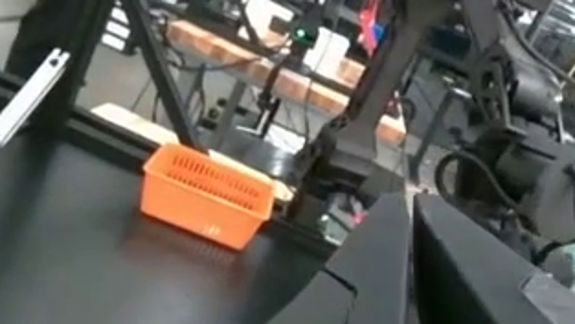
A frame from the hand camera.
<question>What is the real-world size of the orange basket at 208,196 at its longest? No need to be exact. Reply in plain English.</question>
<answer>That's around 6in.</answer>
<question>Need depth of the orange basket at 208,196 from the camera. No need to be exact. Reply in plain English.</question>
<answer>It's about 27in away.</answer>
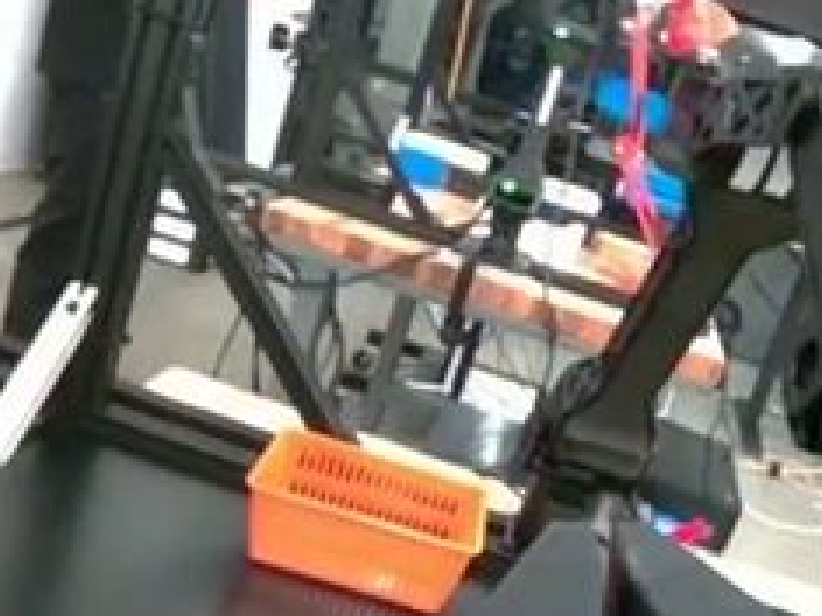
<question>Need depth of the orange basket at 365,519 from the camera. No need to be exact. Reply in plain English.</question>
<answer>It's about 28in away.</answer>
